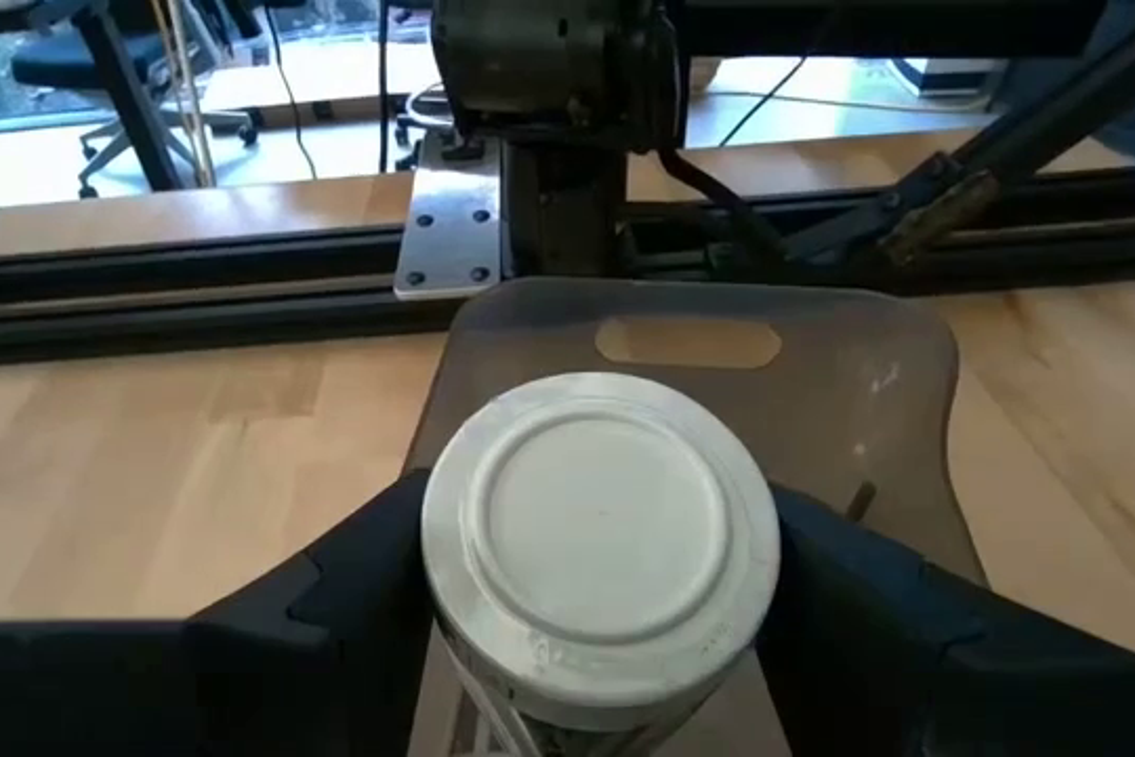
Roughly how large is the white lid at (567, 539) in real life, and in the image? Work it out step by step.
Actual span ~ 4.2 cm
Opposite edges: (422, 535), (777, 546)
Span in pixels = sqrt((777 - 422)**2 + (546 - 535)**2) = 355 px
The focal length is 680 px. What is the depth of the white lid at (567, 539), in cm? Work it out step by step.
Distance = focal length * actual span / span in pixels = 680 * 4.2 / 355 = 8.0 cm
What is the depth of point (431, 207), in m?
0.36
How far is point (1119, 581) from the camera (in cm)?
20.4
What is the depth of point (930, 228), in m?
0.29
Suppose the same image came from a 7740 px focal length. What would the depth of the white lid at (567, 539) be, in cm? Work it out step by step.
Distance = focal length * actual span / span in pixels = 7740 * 4.2 / 355 = 91.6 cm
